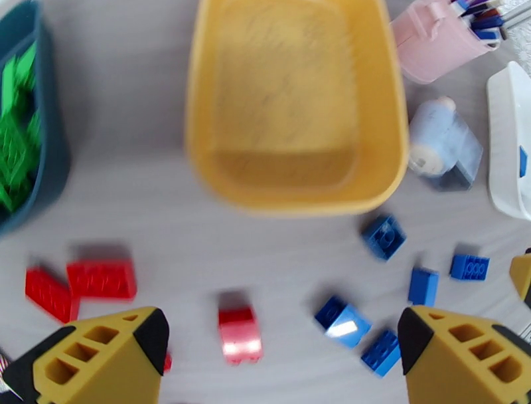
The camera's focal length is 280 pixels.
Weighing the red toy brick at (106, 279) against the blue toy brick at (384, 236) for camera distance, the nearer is the red toy brick.
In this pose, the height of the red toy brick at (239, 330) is 3.1 cm.
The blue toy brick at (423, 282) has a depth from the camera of 24.9 cm.
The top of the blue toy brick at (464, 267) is 2.4 cm above the table.
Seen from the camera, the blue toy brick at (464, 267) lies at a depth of 26.7 cm.
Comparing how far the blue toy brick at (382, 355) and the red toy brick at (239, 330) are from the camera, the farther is the blue toy brick.
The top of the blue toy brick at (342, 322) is 3.1 cm above the table.
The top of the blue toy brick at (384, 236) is 2.3 cm above the table.
